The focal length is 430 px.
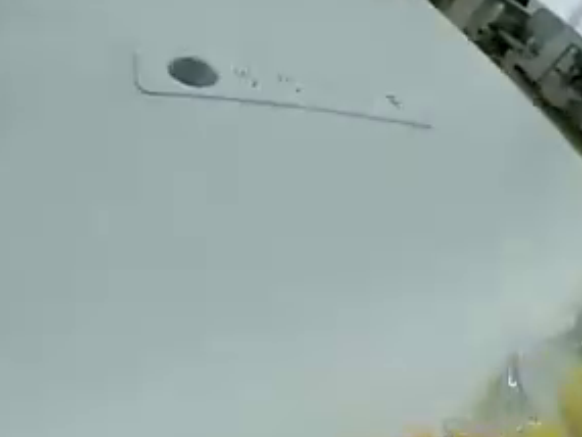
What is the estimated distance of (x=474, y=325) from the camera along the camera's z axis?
25.7cm

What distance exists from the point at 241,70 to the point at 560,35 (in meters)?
4.941

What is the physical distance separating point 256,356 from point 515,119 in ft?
1.979

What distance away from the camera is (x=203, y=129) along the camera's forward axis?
0.287 meters

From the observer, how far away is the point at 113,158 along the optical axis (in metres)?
0.238

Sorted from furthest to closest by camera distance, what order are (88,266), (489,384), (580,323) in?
(580,323) → (489,384) → (88,266)

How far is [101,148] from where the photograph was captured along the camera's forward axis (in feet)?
0.784

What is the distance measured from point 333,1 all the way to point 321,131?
38.0cm

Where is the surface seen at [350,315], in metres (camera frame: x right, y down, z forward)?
(0.031, 0.052, 0.229)

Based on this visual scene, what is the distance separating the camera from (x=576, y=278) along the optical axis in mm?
356

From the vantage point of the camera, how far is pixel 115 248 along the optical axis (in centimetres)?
20.2

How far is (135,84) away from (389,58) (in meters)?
0.356

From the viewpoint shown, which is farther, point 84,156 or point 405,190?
point 405,190

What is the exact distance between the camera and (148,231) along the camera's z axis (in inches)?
8.52

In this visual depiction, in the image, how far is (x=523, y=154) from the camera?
20.42 inches

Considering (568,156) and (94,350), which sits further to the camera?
(568,156)

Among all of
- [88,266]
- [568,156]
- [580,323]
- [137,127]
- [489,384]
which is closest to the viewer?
[88,266]

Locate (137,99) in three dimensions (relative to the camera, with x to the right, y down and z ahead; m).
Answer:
(-0.111, -0.080, 0.280)

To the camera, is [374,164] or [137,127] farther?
[374,164]

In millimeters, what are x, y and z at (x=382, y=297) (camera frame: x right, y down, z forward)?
(53, 46, 247)

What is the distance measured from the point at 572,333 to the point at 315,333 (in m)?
0.234

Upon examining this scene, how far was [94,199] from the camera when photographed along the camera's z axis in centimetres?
21.6

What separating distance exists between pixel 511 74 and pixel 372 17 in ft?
13.580
